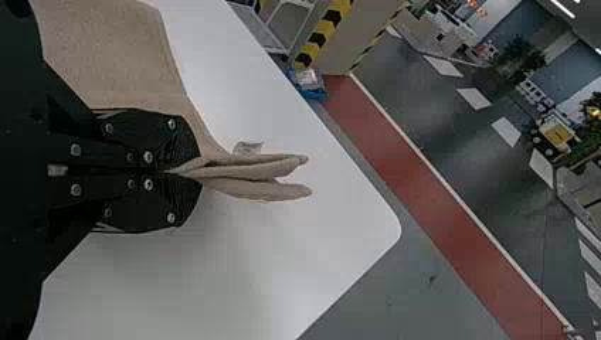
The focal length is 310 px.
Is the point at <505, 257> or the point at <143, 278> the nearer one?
The point at <143, 278>
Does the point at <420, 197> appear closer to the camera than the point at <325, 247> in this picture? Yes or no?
No
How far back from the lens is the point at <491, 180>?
About 362cm
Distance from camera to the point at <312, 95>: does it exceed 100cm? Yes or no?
Yes
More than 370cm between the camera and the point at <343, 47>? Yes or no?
No
